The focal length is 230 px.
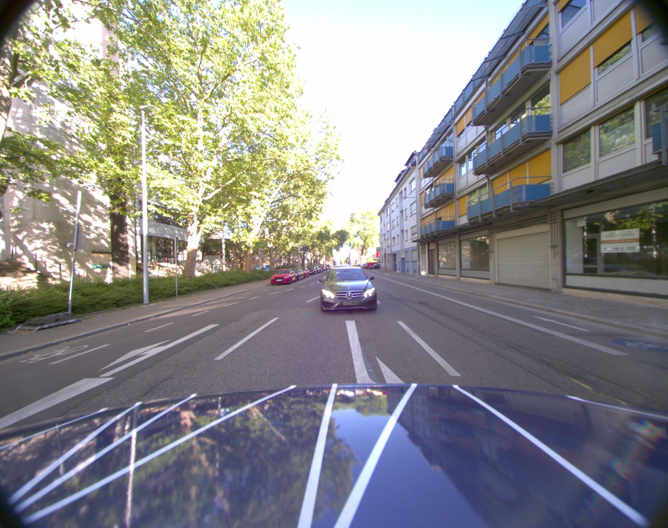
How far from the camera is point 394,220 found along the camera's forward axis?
3852cm

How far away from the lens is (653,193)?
21.0 ft

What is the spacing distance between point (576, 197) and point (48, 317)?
16915 mm

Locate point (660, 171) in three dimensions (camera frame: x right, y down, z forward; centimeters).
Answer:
(765, -223, 551)

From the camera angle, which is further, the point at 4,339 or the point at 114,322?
the point at 114,322

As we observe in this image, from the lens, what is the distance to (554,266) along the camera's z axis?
31.1 feet

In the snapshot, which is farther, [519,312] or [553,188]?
[553,188]

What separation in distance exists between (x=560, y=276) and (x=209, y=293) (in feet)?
59.6

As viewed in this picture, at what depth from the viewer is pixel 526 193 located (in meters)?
9.45

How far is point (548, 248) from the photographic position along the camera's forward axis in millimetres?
9979

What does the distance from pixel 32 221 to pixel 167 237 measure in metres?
16.3

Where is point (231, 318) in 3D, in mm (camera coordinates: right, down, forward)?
(-3493, 1756, 7910)

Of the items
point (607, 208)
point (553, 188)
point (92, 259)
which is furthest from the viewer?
point (92, 259)

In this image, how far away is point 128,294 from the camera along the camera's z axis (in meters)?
10.1

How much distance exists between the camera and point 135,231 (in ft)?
66.9

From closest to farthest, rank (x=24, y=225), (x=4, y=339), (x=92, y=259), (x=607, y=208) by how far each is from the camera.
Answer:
(x=4, y=339) < (x=607, y=208) < (x=24, y=225) < (x=92, y=259)

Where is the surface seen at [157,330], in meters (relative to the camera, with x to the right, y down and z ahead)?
(-5.30, 1.88, 6.99)

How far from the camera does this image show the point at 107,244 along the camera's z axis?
661 inches

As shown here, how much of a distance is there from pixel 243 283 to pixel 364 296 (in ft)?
53.4

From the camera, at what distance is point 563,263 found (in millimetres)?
9260

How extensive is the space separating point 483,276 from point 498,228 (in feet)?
10.6

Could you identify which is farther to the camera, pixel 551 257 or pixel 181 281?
pixel 181 281

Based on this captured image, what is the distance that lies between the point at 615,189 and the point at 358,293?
8079mm
